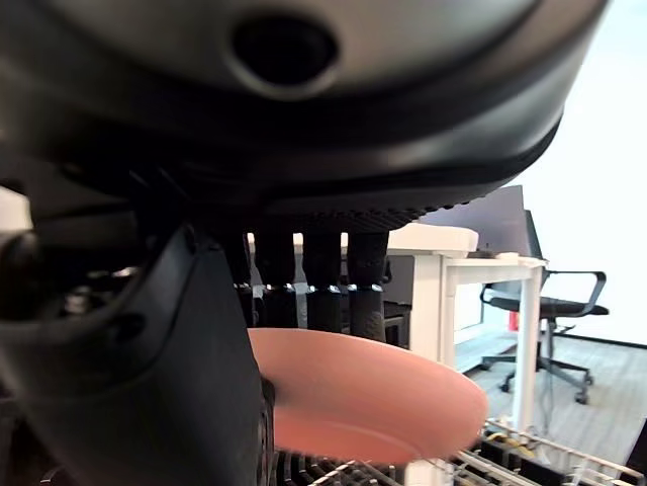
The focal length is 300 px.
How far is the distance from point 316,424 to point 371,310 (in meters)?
0.049

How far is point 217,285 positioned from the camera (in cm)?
6.2

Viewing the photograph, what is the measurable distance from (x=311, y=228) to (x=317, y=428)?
0.074m

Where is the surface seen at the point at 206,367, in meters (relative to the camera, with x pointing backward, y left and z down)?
(-0.057, 0.022, 0.021)

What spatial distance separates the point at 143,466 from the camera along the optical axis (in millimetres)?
53

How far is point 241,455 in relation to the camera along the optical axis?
0.229 feet

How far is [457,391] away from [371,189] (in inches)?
3.26

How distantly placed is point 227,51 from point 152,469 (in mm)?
68

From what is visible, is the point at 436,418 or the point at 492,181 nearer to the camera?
the point at 492,181

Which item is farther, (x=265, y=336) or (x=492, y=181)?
(x=265, y=336)

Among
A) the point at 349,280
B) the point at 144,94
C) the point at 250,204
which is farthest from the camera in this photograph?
the point at 349,280

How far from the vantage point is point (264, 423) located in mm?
86

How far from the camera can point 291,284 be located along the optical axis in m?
0.142

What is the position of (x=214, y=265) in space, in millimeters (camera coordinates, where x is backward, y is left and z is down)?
(-61, 21, 2)

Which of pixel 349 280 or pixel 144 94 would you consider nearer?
pixel 144 94

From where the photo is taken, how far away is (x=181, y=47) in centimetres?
3.9

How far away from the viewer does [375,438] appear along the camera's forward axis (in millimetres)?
111

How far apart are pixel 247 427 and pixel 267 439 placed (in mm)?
23

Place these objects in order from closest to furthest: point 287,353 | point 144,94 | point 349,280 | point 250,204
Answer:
1. point 144,94
2. point 250,204
3. point 287,353
4. point 349,280

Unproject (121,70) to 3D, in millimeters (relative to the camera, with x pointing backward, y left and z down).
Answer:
(-40, 26, -24)

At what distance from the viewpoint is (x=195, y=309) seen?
0.179 ft

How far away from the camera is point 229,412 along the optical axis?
6.5 centimetres
